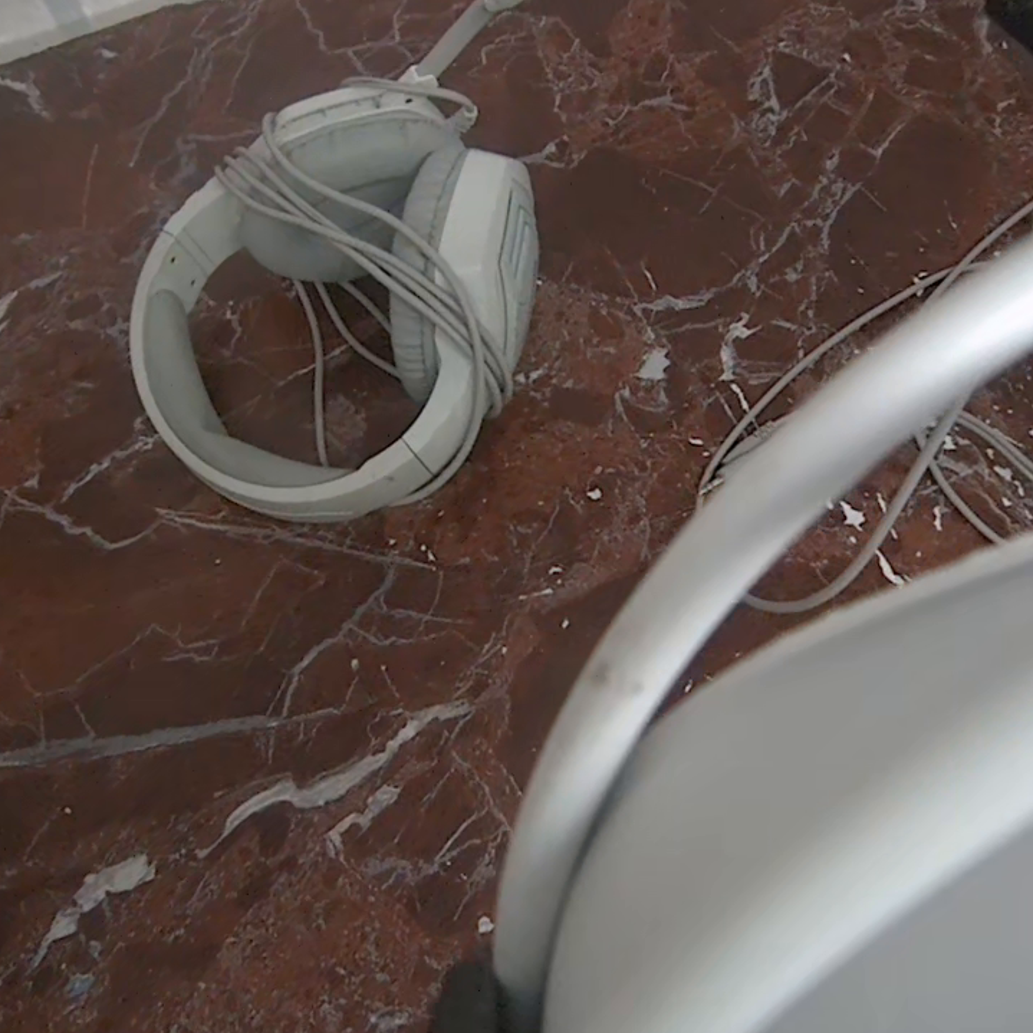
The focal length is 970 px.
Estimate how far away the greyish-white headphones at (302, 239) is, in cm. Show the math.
True span ≈ 18.9 cm
Edge pixels: (158, 238), (535, 241)
Span in the image = sqrt((535 - 158)^2 + (241 - 238)^2) = 377 px
Distance from the camera = focal length * true span / span in the image = 970 * 18.9 / 377 = 48.6 cm
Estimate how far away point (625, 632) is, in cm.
7.4
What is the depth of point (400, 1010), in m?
0.39
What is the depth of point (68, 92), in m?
0.59
